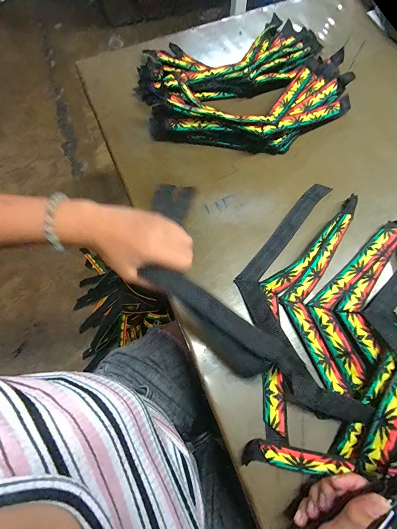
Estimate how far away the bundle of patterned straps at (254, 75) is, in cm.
49.0
